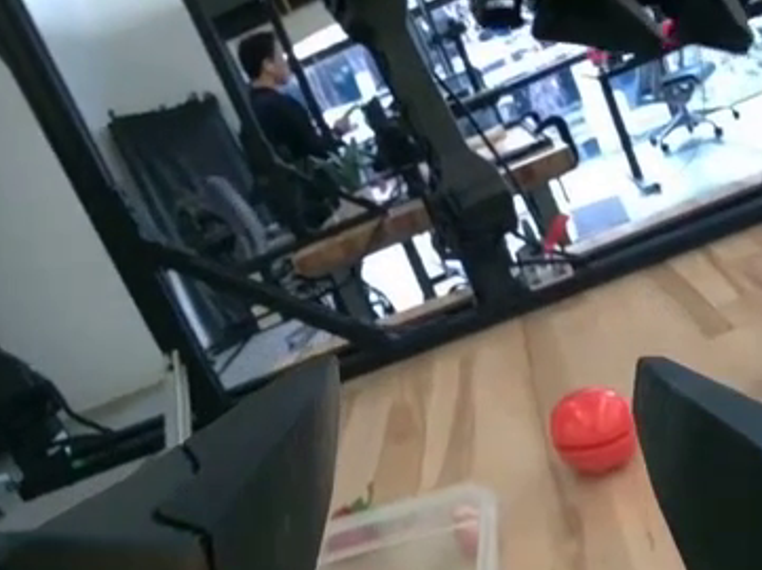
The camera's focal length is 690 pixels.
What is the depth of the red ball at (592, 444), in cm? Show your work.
Actual span ~ 5.6 cm
Edges: (592, 387), (592, 476)
Span in the image = 476 - 387 = 89 px
Distance = focal length * actual span / span in the image = 690 * 5.6 / 89 = 43.4 cm
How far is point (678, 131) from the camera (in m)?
3.708
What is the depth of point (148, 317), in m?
0.771
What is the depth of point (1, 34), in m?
0.650
